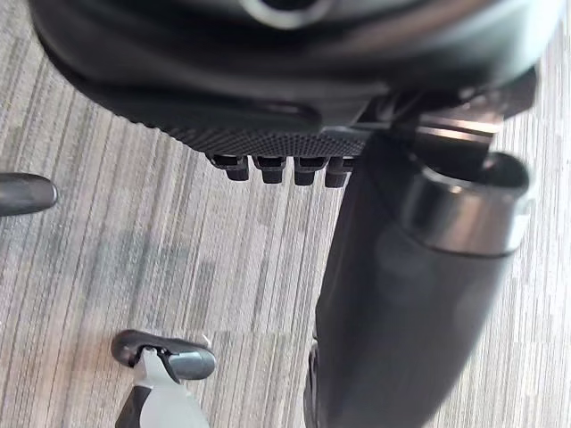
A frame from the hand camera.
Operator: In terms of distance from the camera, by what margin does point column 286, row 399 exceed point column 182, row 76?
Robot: approx. 62.3 centimetres
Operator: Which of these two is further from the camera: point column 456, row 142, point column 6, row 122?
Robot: point column 6, row 122
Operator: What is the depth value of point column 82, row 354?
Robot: approx. 52.9 centimetres
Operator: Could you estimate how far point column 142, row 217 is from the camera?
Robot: approx. 56.5 centimetres
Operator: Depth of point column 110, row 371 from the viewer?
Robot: approx. 54.1 centimetres
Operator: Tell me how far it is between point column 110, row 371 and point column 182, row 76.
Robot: approx. 69.2 centimetres
